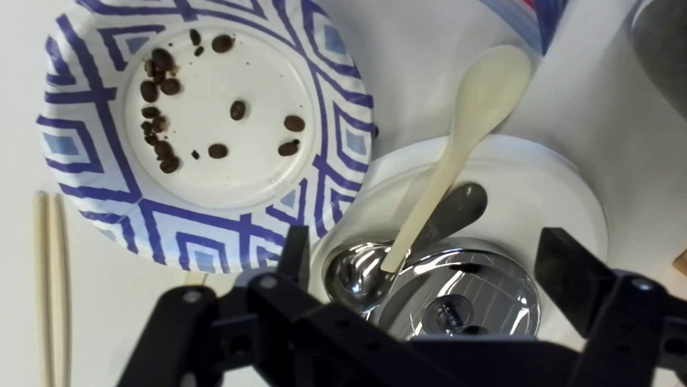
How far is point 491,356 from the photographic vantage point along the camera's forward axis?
90 mm

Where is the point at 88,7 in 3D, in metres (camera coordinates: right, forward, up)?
(-0.098, 0.164, 0.071)

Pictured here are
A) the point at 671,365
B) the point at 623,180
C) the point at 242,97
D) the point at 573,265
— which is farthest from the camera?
the point at 623,180

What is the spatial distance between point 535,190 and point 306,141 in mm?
145

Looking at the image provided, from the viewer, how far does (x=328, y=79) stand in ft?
0.651

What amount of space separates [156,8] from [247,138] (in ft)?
0.244

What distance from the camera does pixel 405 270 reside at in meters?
0.261

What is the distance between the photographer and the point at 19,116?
213 mm

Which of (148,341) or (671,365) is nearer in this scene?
(148,341)

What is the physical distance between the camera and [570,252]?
0.138 meters

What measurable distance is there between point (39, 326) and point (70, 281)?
0.041 m

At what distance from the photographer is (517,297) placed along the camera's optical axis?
0.287 meters

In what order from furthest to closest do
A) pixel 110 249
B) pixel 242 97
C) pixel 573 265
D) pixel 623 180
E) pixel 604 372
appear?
pixel 623 180 → pixel 110 249 → pixel 242 97 → pixel 573 265 → pixel 604 372

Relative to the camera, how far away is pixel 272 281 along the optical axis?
115 millimetres

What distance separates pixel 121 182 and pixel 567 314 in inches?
8.05

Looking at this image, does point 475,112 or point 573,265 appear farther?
point 475,112

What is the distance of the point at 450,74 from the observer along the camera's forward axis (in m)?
0.232

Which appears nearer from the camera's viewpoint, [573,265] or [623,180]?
[573,265]

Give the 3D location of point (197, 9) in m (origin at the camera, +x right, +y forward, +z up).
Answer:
(-0.065, 0.189, 0.081)

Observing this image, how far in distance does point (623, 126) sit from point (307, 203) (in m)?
0.201

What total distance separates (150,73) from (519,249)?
0.816ft

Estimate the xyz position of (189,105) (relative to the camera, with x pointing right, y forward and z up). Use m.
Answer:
(-0.079, 0.219, 0.045)

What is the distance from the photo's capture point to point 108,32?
17.7 centimetres
